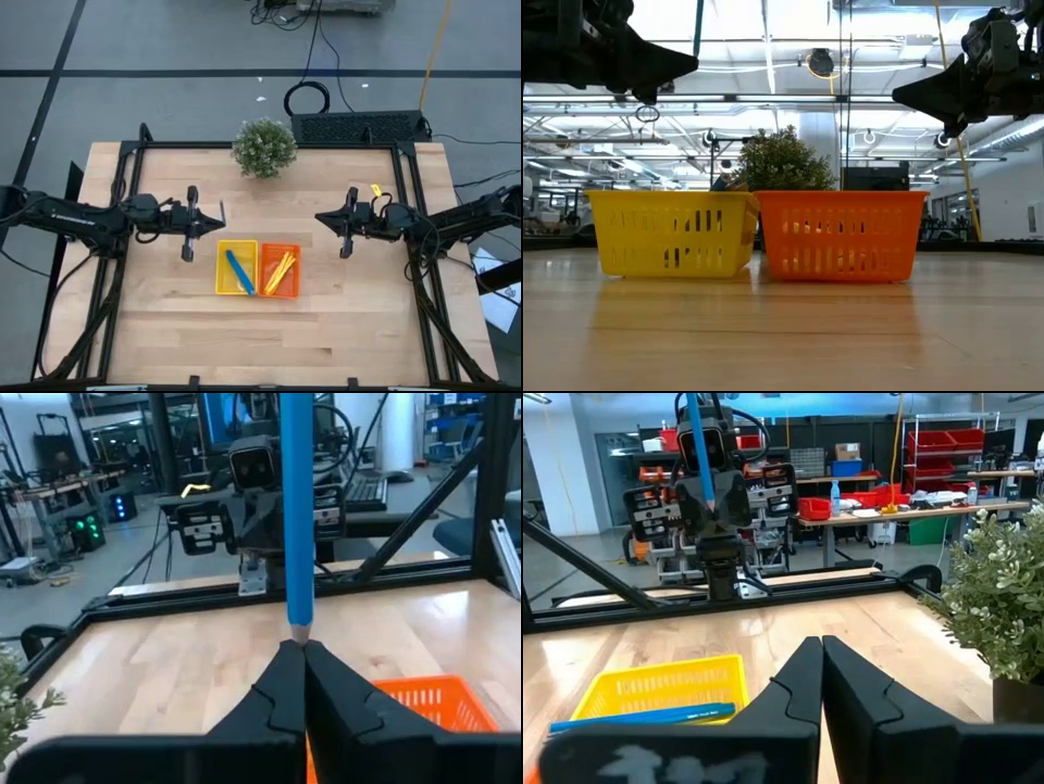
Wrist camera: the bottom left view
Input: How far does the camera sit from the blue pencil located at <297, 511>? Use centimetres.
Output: 9.6
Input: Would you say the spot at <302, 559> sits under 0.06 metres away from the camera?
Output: no
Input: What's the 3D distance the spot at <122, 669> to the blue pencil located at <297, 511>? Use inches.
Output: 19.7
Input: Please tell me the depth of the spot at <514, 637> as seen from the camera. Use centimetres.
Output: 48.2
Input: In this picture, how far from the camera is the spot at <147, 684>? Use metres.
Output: 0.488
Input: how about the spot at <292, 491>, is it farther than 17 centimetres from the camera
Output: no
